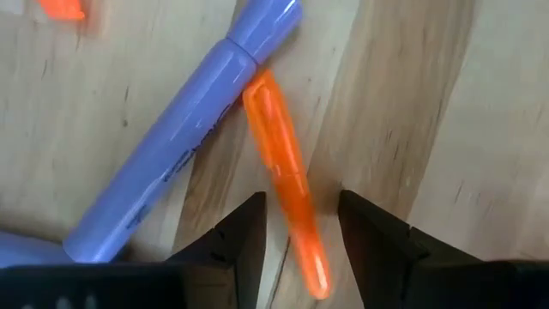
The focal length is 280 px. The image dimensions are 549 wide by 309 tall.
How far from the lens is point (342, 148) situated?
8.1 centimetres

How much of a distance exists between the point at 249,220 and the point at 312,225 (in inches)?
0.87

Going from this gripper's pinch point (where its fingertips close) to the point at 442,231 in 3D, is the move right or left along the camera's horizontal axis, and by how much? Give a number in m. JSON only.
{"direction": "right", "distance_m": 0.039}

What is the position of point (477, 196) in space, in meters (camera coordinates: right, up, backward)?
(0.058, -0.013, -0.082)

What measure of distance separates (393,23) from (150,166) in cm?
7.6

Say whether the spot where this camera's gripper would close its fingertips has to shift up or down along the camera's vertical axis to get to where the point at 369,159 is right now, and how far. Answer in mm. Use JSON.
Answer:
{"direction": "up", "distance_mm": 17}

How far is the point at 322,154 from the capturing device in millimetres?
81

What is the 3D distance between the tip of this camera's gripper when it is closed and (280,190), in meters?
0.030

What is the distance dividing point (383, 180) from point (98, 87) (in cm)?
8.8

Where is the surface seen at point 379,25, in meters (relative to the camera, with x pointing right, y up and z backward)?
(0.027, 0.034, -0.074)

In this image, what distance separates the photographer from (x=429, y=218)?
0.083 m

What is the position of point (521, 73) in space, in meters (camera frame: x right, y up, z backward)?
(0.065, 0.022, -0.075)

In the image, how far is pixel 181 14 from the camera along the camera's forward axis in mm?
75

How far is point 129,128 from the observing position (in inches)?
3.23

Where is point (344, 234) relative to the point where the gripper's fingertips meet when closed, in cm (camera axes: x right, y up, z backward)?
(0.9, -0.6, 2.5)

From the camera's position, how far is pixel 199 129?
0.076 m

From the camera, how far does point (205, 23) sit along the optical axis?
2.99 inches

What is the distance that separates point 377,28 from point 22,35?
3.92 inches

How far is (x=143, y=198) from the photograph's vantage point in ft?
0.259

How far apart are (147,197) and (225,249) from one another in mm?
34

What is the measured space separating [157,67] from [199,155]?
0.028 metres

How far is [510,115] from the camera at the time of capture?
77 mm
